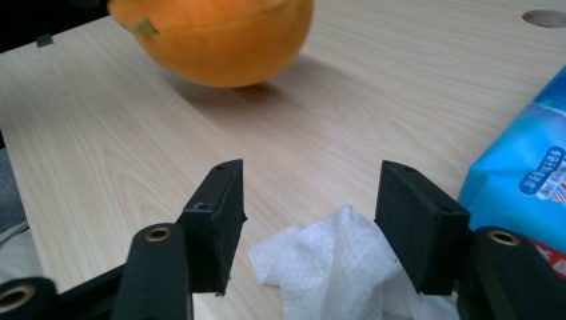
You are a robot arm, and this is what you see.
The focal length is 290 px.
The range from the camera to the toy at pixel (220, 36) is 20.2cm.
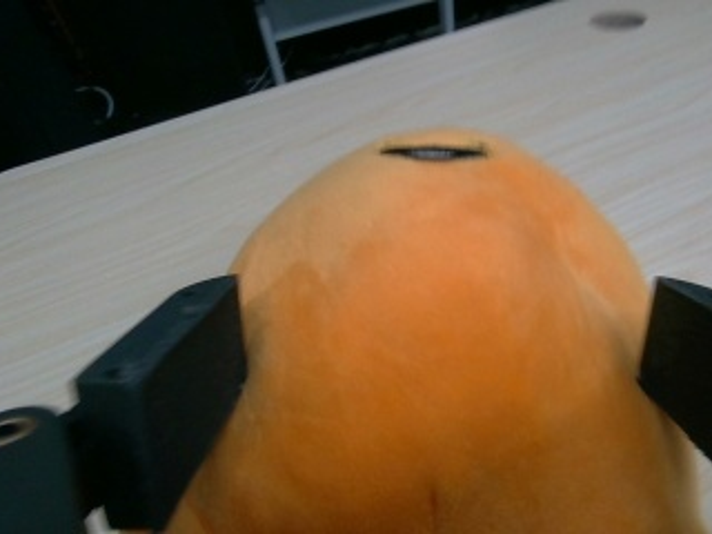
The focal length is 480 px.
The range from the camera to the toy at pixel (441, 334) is 8.4cm.
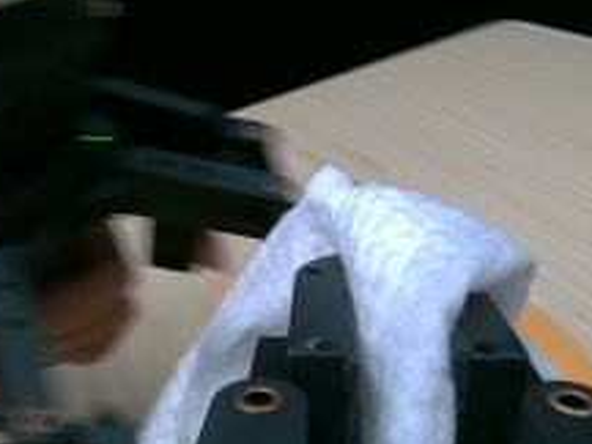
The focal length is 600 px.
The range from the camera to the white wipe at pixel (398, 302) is 8.4cm.
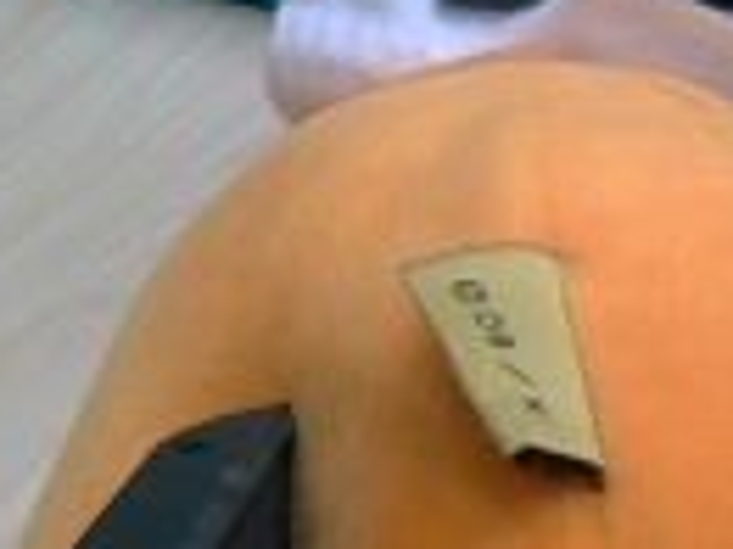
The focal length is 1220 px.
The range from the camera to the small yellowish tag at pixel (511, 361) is 8.0cm.
